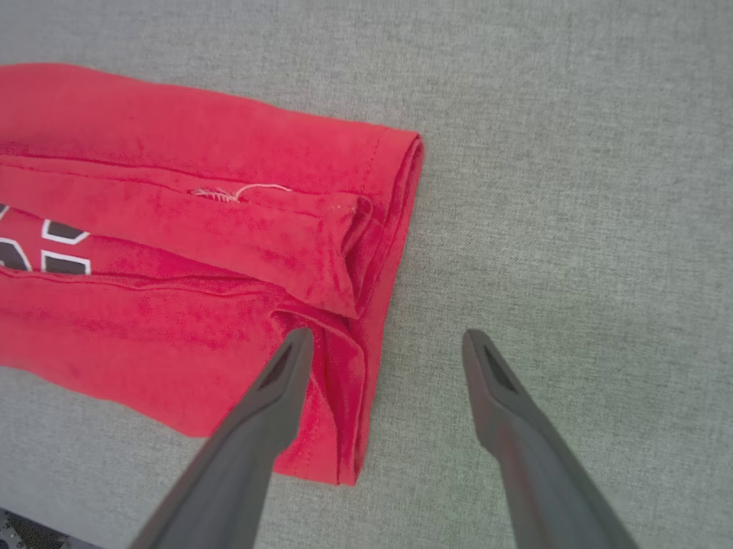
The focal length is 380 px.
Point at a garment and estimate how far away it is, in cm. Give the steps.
Pixel: (143, 223)
Edges: (101, 397), (162, 85)
Span in the image = sqrt((162 - 101)^2 + (397 - 85)^2) = 318 px
True span ≈ 13.8 cm
Distance = focal length * true span / span in the image = 380 * 13.8 / 318 = 16.5 cm
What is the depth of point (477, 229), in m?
0.148
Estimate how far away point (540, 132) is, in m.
0.149
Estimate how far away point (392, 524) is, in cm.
14.9
